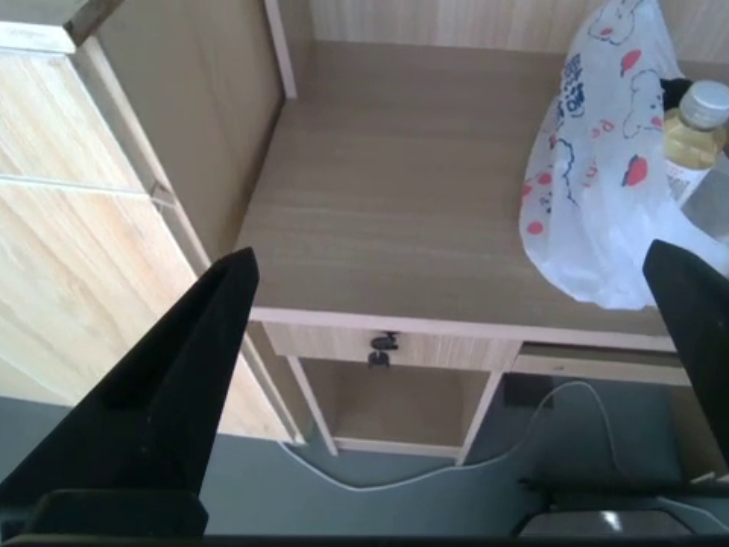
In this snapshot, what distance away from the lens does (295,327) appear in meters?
0.558

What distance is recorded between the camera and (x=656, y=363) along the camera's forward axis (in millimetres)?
544

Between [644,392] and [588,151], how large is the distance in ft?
2.987

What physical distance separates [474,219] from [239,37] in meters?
0.323

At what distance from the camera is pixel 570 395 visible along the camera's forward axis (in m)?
1.157

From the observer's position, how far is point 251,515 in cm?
105.7

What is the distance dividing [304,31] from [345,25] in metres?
0.074

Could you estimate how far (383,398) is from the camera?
1.062 m

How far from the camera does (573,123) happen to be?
1.671 feet

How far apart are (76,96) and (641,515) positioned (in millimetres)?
1183

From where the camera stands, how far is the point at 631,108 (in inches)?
17.73

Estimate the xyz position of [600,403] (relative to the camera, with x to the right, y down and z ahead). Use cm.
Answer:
(55.3, 30.6, 114.1)

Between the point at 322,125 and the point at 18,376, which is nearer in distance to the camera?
the point at 322,125

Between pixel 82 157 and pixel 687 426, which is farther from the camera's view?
pixel 687 426

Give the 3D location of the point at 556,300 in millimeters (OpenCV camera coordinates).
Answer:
(193, 27, 495)

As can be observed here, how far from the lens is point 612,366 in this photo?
56.4cm

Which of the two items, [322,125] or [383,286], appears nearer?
[383,286]
